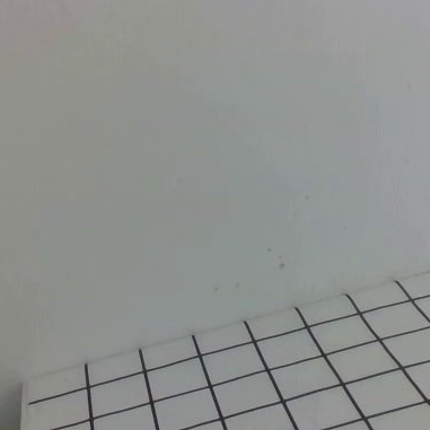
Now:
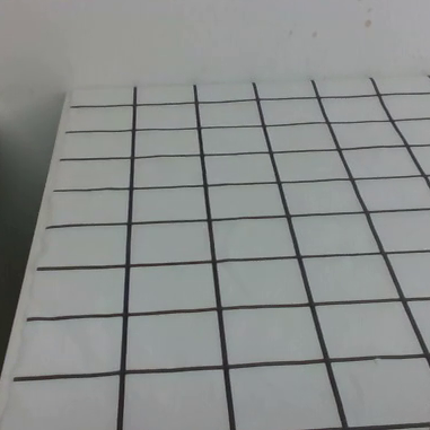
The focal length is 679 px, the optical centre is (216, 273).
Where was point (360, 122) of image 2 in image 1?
[296, 360]
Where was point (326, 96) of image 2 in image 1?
[261, 336]
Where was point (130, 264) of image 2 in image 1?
out of view
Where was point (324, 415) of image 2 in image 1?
out of view
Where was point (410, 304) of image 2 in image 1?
out of view
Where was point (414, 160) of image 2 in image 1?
[351, 396]
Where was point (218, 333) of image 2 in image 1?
out of view
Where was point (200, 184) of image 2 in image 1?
out of view
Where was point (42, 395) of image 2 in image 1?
out of view
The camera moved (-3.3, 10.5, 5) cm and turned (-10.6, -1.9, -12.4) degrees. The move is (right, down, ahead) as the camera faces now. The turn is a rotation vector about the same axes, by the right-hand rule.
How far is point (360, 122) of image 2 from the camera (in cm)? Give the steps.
In image 1: (296, 360)
Lens distortion: small
With the camera's turn undone = (296, 360) rotated by (10.6, 1.9, 12.4) degrees = (311, 252)
Shift in y = 252 − 122 = 130 px
Pixels from centre = 252 − 273 = -21 px
Depth = (focal length × move down − pixels from centre × move ahead) ÷ shift = (679 × 10.5 − (-21) × 5) ÷ 130 = (7129.5 − (-105)) ÷ 130 = 7234.5 ÷ 130 = 55.6 cm
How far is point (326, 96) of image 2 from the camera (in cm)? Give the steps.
In image 1: (261, 336)
Lens distortion: small
With the camera's turn undone = (261, 336) rotated by (10.6, 1.9, 12.4) degrees = (282, 222)
Shift in y = 222 − 96 = 126 px
Pixels from centre = 222 − 273 = -51 px
Depth = (focal length × move down − pixels from centre × move ahead) ÷ shift = (679 × 10.5 − (-51) × 5) ÷ 126 = (7129.5 − (-255)) ÷ 126 = 7384.5 ÷ 126 = 58.6 cm
